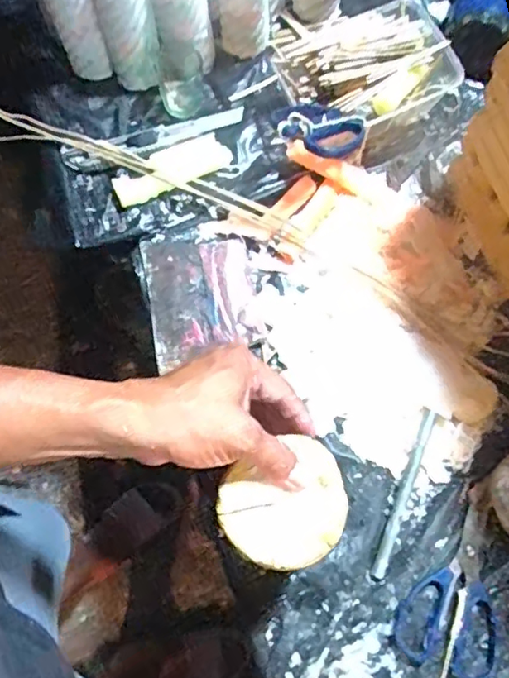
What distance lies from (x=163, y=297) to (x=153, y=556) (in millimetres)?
788

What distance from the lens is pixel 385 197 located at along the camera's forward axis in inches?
23.50

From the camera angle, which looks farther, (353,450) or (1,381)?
(353,450)

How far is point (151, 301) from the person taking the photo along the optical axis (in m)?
0.575

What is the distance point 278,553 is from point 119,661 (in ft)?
3.014

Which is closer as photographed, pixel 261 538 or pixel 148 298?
pixel 261 538

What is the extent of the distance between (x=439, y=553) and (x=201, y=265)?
0.354 m

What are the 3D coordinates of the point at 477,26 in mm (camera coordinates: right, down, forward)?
(232, -326, 601)

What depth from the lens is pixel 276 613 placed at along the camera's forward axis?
20.20 inches

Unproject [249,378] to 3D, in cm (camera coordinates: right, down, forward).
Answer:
(-0.3, 2.6, 38.8)

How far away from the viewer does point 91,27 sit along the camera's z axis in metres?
0.579

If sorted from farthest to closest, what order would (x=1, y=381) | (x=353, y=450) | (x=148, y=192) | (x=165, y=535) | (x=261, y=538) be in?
(x=165, y=535), (x=148, y=192), (x=353, y=450), (x=261, y=538), (x=1, y=381)

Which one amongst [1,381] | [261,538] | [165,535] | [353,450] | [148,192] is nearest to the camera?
[1,381]

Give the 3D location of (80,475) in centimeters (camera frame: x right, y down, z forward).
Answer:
(-37.4, 29.5, 124.7)

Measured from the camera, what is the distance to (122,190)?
0.605 m

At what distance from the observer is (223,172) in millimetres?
614

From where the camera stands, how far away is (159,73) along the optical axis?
618mm

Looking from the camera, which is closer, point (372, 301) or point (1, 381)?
point (1, 381)

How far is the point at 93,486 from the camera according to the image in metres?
1.189

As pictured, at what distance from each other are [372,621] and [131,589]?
78.9cm

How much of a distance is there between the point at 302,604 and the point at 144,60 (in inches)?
22.02

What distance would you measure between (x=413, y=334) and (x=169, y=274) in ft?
0.811

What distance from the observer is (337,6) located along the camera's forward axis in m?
0.658
